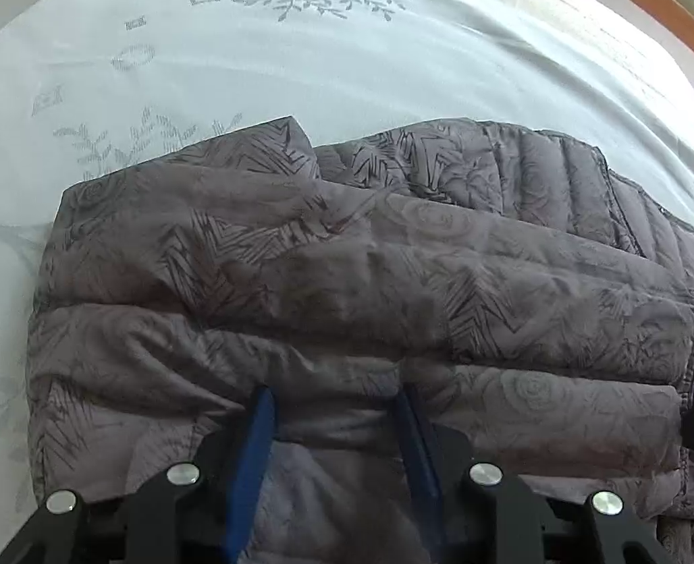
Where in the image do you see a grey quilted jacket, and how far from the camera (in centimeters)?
(402, 287), 13.6 centimeters

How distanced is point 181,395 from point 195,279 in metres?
0.038

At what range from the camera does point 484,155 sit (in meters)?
0.225

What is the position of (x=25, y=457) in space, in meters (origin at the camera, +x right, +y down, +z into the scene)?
(-0.129, 0.069, 0.119)

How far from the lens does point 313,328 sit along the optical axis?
13.2 centimetres

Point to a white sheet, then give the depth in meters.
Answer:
(132, 58), 0.236 meters

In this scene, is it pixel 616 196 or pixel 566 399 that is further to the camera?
pixel 616 196

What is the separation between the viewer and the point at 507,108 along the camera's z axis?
28.9 centimetres

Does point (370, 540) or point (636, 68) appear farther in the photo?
point (636, 68)

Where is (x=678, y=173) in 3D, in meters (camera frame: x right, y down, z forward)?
(0.362, -0.122, 0.335)

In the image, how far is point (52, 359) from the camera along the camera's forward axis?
113mm

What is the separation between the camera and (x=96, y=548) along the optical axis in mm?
57

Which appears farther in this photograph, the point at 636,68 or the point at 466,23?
the point at 636,68

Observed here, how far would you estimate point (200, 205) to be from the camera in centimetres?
13.5

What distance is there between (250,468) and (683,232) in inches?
15.10

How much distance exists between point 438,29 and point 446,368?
33.9 cm

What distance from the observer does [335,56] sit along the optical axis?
273mm

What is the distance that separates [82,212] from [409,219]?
0.419 feet

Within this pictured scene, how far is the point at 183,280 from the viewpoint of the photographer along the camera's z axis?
0.128m
